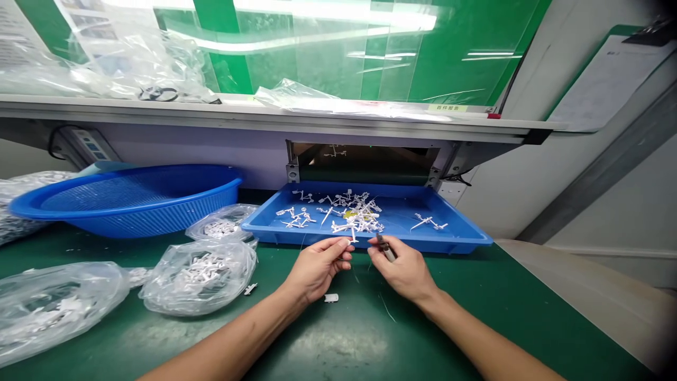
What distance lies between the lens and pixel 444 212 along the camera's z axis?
0.56m

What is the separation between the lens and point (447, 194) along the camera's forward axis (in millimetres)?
635

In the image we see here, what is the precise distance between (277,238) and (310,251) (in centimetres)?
14.4

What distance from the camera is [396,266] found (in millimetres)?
258

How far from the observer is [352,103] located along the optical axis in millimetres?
450

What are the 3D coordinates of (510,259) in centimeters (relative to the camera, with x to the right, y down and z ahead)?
(39.3, 22.0, 40.0)

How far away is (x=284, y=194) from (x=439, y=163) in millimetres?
595

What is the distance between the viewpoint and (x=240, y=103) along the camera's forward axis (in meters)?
0.45

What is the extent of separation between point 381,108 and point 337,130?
142 millimetres

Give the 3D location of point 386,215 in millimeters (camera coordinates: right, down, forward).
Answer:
(145, 116, 592)

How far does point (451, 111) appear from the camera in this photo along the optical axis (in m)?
0.48

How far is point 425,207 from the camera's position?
64.0 centimetres

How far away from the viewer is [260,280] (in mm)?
326

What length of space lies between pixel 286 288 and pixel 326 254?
7.6 cm

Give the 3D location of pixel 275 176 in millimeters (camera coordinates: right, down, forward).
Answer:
(-271, -71, 653)

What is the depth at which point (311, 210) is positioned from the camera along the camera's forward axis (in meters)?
0.56
